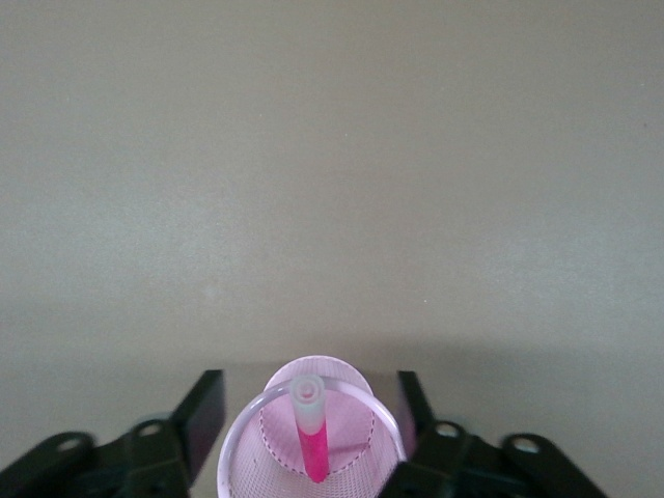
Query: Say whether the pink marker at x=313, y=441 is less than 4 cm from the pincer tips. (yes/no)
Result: no
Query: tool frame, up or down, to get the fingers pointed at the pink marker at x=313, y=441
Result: down
